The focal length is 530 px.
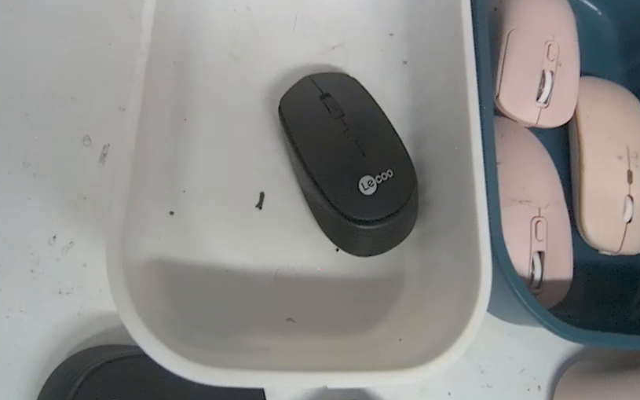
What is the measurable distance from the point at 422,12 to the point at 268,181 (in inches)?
5.38

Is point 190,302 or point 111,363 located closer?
point 111,363

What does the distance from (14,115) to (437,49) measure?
0.740 feet

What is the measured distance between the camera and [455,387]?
29.3 cm

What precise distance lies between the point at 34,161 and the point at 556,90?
0.970 feet

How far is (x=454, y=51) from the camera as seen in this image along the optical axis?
0.28 m

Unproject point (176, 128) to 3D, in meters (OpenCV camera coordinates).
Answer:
(-0.077, -0.037, 0.282)

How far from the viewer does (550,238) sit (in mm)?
286

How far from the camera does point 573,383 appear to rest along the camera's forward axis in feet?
0.97

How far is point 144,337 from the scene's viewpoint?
0.645 feet

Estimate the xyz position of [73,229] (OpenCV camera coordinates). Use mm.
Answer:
(-119, 12, 260)

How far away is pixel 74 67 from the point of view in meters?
0.28

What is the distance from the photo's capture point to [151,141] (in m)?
0.28

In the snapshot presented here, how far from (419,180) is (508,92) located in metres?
0.08

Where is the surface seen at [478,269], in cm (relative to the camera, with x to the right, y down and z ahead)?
(7.1, 2.8, 24.0)

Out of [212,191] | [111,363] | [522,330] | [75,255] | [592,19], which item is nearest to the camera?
[111,363]

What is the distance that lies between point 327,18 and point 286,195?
0.11 metres

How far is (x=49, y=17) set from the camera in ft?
0.91

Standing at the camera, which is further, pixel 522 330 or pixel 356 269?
pixel 522 330

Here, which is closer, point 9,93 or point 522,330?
point 9,93

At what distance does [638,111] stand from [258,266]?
0.860 feet

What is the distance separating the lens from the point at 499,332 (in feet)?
1.01

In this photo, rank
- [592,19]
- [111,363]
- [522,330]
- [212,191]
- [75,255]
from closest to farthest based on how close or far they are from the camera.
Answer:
[111,363] < [75,255] < [212,191] < [522,330] < [592,19]
